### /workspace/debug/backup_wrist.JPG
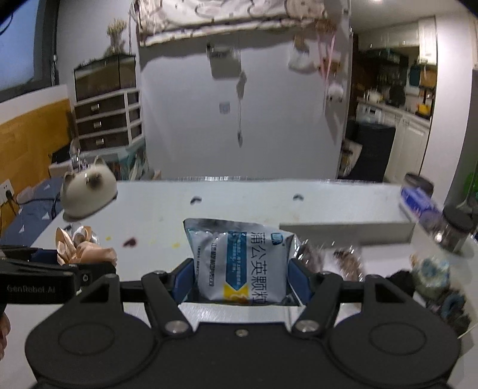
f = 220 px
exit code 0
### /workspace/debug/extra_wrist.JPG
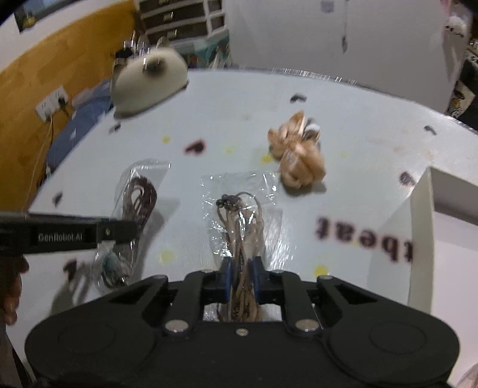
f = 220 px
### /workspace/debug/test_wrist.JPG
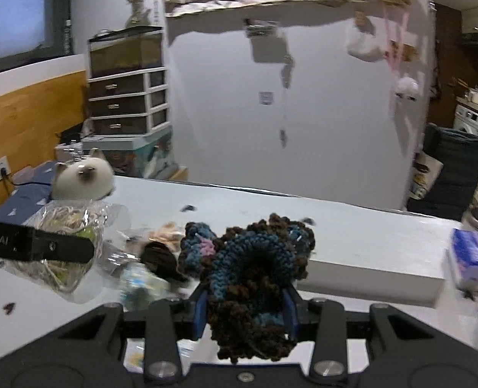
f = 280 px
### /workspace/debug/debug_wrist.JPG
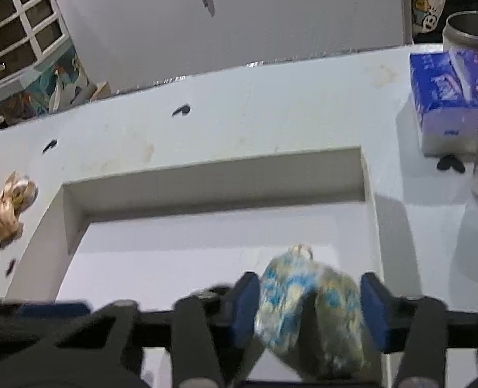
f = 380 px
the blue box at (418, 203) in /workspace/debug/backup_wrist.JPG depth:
43.2 cm.
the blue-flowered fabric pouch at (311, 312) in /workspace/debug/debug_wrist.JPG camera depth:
15.6 cm.
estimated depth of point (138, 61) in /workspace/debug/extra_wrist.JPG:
32.6 cm.
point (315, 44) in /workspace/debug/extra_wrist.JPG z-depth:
76.9 cm.
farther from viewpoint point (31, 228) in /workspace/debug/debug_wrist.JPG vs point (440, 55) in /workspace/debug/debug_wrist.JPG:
Point (31, 228) in /workspace/debug/debug_wrist.JPG.
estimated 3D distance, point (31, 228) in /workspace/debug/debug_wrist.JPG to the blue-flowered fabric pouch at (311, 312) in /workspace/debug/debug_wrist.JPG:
42.2 cm.
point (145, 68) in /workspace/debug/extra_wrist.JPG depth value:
33.3 cm.
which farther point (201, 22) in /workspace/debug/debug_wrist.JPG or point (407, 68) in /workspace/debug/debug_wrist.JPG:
Point (201, 22) in /workspace/debug/debug_wrist.JPG.
